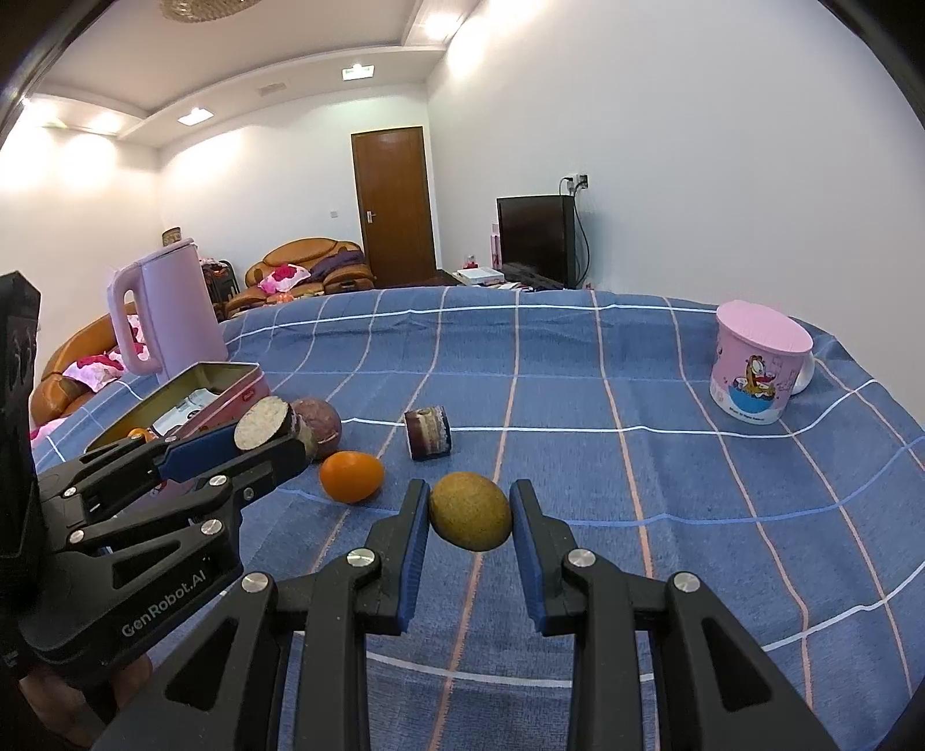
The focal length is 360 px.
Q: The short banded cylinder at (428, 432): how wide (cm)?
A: Roughly 2.8 centimetres.
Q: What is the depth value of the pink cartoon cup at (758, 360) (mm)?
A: Its depth is about 213 millimetres.
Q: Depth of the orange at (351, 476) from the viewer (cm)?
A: About 20.1 centimetres.
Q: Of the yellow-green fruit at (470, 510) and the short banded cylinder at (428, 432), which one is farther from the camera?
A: Farther: the short banded cylinder
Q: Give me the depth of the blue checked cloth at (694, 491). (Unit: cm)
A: The depth is 18.9 centimetres.
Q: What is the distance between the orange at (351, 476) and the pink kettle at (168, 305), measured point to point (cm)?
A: They're about 43.0 centimetres apart.
